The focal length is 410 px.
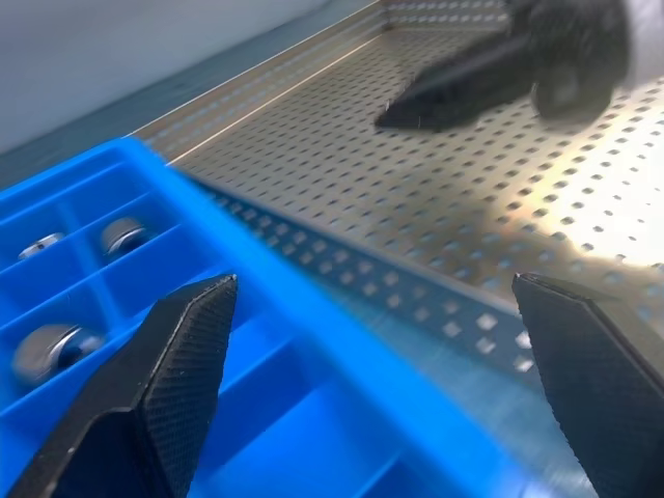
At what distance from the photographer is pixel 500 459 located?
0.091m

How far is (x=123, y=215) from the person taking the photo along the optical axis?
0.255 m

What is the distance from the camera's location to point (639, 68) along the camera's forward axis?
15.7 cm

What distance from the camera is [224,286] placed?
94mm

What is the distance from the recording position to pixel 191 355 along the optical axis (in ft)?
0.246

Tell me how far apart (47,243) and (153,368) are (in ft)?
0.855

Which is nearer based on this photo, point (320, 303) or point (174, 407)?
point (174, 407)

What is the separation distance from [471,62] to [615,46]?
5.3cm

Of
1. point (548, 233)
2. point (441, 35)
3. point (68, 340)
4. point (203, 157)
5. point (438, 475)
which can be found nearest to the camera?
point (438, 475)

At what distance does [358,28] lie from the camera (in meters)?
0.527

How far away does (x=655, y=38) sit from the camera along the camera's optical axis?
0.151m

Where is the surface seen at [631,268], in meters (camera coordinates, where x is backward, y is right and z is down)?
(-0.191, 0.143, 0.007)

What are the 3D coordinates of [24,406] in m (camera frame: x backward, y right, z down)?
(-0.154, -0.118, 0.059)

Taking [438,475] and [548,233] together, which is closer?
[438,475]

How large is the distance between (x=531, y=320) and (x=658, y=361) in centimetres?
3.3

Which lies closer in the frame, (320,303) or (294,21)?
(320,303)

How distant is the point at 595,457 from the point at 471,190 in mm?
211

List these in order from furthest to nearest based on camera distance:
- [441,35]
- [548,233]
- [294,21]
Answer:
[294,21] > [441,35] > [548,233]

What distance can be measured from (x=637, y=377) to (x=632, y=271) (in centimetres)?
16.0

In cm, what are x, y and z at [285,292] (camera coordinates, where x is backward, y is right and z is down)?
(-14.5, -1.6, 1.4)

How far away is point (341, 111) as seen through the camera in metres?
0.401

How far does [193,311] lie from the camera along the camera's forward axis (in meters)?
0.079
